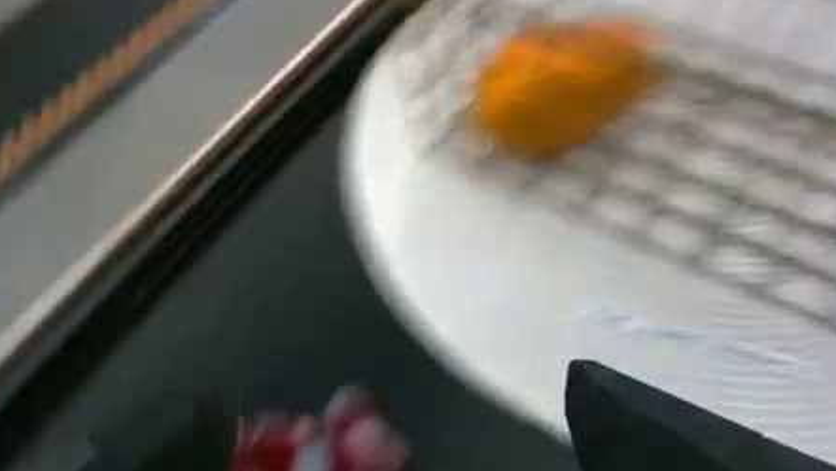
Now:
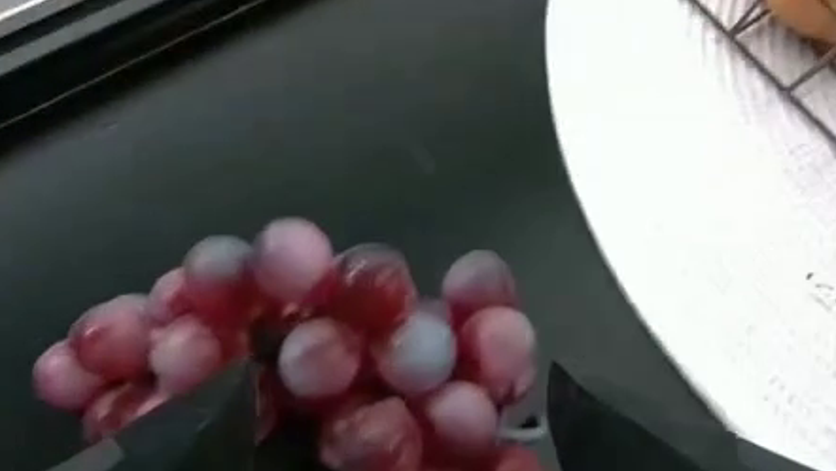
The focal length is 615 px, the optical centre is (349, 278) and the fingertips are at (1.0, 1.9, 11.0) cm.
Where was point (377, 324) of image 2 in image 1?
[278, 467]
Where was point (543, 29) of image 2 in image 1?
[345, 201]
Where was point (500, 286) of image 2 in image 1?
[360, 405]
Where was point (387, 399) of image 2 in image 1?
out of view
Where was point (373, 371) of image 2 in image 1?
out of view
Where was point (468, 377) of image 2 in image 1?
out of view
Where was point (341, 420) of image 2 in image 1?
out of view
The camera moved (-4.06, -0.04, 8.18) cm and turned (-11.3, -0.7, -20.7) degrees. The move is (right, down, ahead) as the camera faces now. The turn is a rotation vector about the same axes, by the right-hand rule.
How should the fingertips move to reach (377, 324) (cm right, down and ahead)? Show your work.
Match in image 1: (278, 467)
Lens distortion: small
Corrected for the turn = (278, 467) rotated by (11.3, 0.7, 20.7) degrees = (249, 308)
Parallax in x = 249 − 377 = -128 px
Pixels from centre = 249 − 349 = -100 px
Depth = (focal length × move right − pixels from centre × move ahead) / parallax = (615 × (-4.06) − (-100) × 8.18) / (-128) = (-2496.9 − (-818)) / (-128) = -1678.9 / (-128) = 13.1 cm
Right of the camera = (x − centre x) × depth / focal length = (377 − 349) × 13.1 / 615 = 0.6 cm
Down from the camera = (y − centre y) × depth / focal length = (324 − 278) × 13.1 / 615 = 1.0 cm
Offset = (right, down, depth) − fingertips = (0.6, 1.0, 13.1) − (1.0, 1.9, 11.0) = (-0.4, -0.9, 2.1) cm
Would the fingertips close on that exact spot? no
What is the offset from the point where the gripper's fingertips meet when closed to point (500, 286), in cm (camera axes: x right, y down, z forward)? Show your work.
Match in image 1: (360, 405)
Lens distortion: small
Corrected for the turn = (360, 405) rotated by (11.3, 0.7, 20.7) degrees = (344, 282)
Parallax in x = 344 − 500 = -156 px
Pixels from centre = 344 − 349 = -5 px
Depth = (focal length × move right − pixels from centre × move ahead) / parallax = (615 × (-4.06) − (-5) × 8.18) / (-156) = (-2496.9 − (-40.9)) / (-156) = -2456 / (-156) = 15.7 cm
Right of the camera = (x − centre x) × depth / focal length = (500 − 349) × 15.7 / 615 = 3.9 cm
Down from the camera = (y − centre y) × depth / focal length = (286 − 278) × 15.7 / 615 = 0.2 cm
Offset = (right, down, depth) − fingertips = (3.9, 0.2, 15.7) − (1.0, 1.9, 11.0) = (2.9, -1.7, 4.7) cm
Would the fingertips close on that exact spot? no
